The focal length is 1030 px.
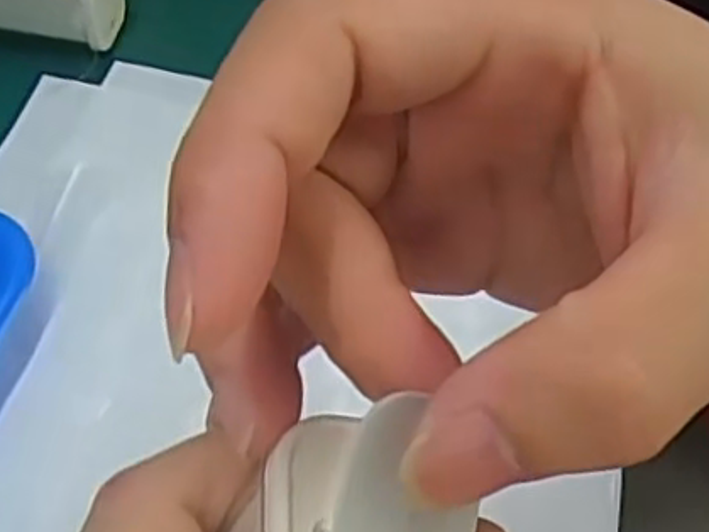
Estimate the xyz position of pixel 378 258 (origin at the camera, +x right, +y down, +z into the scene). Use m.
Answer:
(0.004, -0.001, 0.151)

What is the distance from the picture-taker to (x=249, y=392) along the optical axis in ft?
0.516

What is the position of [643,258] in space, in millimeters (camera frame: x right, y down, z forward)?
(39, -1, 136)

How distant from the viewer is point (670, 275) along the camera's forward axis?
13.4cm

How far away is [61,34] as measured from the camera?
0.412 metres

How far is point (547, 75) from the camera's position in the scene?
0.142 meters

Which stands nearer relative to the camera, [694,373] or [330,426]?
[694,373]

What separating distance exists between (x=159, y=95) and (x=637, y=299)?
30.2cm

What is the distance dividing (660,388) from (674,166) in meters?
0.034

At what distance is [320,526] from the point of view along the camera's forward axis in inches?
5.93

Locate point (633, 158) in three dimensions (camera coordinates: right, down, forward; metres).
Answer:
(0.040, -0.015, 0.145)

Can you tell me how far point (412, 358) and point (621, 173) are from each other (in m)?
0.040

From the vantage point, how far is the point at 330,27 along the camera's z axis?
131 millimetres

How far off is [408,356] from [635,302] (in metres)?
0.033

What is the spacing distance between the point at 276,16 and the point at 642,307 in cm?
6.0

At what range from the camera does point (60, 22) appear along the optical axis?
0.407 m

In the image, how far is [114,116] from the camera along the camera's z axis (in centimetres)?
39.4

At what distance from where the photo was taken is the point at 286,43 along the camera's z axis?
0.130m
